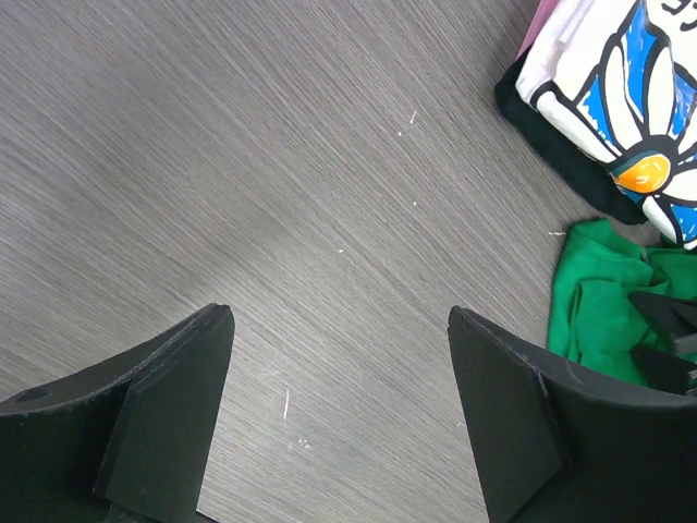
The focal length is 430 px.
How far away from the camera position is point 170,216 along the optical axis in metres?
0.279

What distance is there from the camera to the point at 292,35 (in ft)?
0.955

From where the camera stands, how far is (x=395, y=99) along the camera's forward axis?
32.6 centimetres

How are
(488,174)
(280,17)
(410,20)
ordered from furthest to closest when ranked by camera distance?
(488,174)
(410,20)
(280,17)

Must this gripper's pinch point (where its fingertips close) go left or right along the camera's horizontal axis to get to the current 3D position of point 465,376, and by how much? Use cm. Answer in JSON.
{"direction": "right", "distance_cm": 3.8}

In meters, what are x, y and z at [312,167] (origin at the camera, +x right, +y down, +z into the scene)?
(-0.027, -0.070, 0.310)

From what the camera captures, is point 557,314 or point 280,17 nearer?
point 280,17

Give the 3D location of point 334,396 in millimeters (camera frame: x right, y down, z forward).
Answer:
(-12, 106, 343)

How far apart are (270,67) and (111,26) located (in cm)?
9.6

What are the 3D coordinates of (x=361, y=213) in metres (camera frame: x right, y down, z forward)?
(0.009, -0.039, 0.328)

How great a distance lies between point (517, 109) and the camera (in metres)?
0.329

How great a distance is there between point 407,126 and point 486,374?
26.1cm

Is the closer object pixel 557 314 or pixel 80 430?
pixel 80 430

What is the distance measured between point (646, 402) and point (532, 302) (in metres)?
0.368

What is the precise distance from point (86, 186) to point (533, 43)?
32.9cm

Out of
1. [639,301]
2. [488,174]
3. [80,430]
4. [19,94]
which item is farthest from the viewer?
[639,301]

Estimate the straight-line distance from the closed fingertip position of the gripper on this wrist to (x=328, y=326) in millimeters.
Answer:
186

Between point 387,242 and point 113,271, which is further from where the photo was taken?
point 387,242

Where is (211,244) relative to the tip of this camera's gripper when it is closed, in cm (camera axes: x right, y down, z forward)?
(-9.1, -3.1, 14.2)

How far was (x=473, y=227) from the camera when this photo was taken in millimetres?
369

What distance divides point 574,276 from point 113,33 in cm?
41.8

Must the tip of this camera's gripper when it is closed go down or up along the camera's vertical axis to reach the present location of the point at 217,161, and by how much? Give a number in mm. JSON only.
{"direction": "up", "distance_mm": 86}

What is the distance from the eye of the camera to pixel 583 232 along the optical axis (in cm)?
40.4

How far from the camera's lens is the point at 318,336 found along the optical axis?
1.083 ft

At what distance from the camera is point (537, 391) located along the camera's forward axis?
0.269 ft

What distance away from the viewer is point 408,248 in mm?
349
